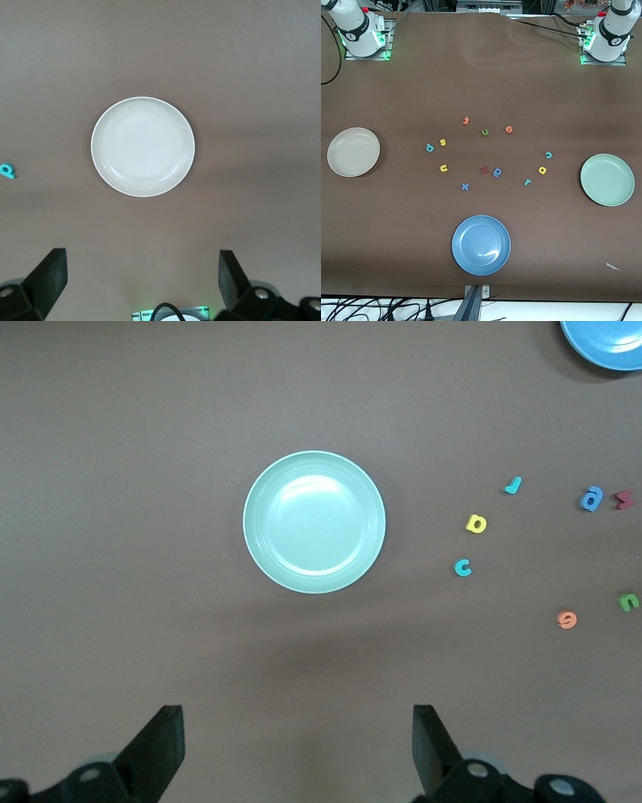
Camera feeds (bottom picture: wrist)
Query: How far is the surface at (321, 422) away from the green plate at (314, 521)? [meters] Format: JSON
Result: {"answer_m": 0.138}
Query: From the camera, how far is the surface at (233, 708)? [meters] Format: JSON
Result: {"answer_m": 0.605}
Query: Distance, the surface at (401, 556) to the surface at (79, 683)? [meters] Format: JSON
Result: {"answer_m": 0.532}
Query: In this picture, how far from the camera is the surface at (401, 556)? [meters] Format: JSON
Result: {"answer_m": 0.570}
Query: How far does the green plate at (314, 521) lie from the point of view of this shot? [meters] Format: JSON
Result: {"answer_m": 0.557}
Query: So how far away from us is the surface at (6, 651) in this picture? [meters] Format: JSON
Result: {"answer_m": 0.590}
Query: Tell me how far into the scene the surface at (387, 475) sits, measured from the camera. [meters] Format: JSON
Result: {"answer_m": 0.553}
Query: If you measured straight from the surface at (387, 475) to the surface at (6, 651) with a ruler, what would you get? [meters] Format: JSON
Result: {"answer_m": 0.633}
